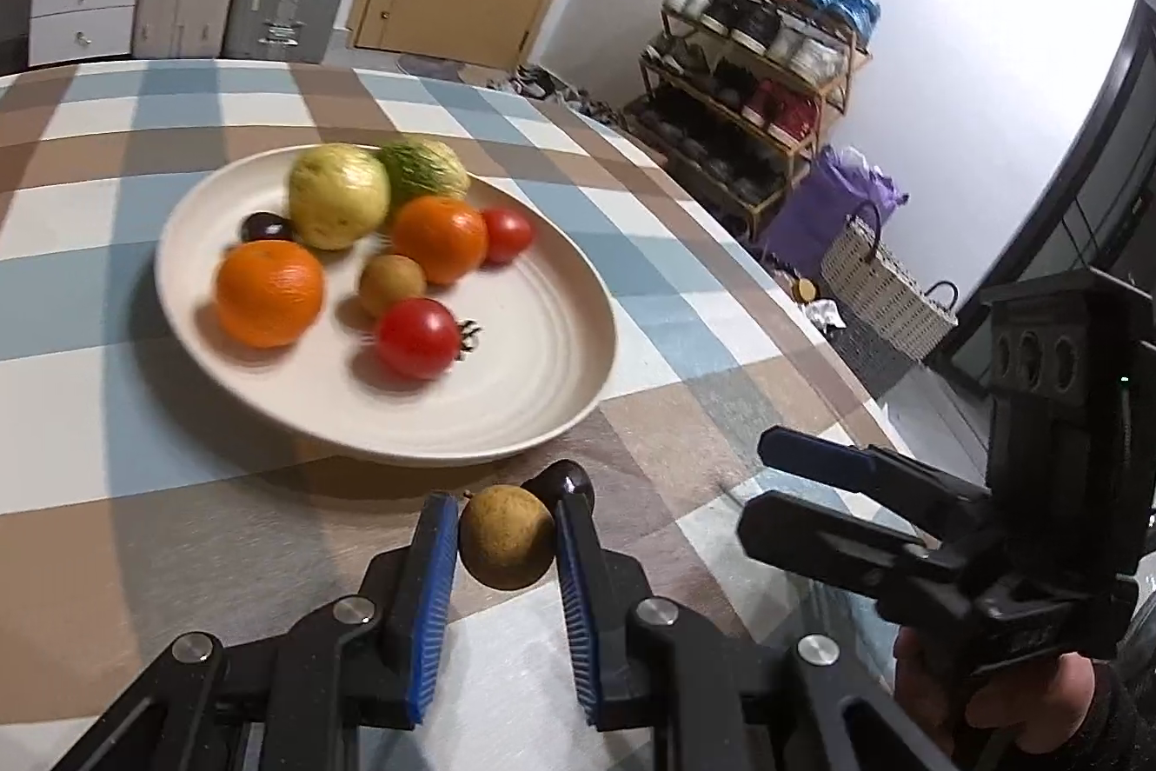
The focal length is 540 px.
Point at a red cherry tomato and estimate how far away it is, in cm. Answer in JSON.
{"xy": [508, 227], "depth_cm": 29.6}
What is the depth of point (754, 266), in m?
0.502
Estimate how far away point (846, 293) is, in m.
1.094
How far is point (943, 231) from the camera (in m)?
1.347
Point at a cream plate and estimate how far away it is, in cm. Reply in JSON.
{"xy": [531, 380], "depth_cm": 25.3}
